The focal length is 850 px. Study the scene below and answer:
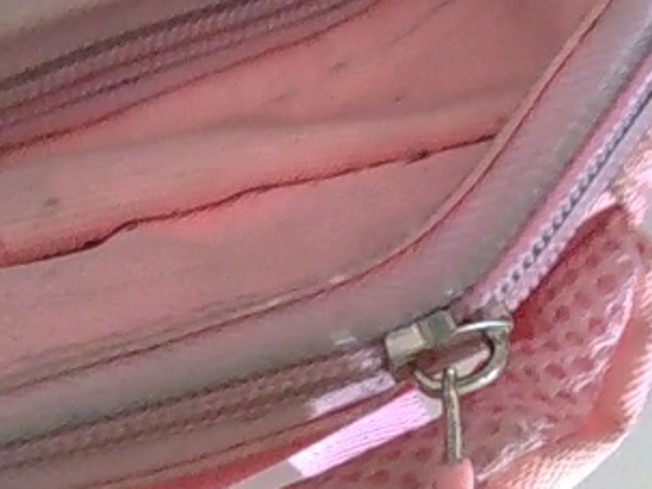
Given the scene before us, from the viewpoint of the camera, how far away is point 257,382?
3.99 inches

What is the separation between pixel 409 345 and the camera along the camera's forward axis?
94mm

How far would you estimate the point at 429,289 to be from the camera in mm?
95

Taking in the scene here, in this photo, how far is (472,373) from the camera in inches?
3.63

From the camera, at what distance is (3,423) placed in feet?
0.365

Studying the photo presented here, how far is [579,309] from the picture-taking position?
0.096m

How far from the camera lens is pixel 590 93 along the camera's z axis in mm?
91

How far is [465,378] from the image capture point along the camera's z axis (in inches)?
3.62
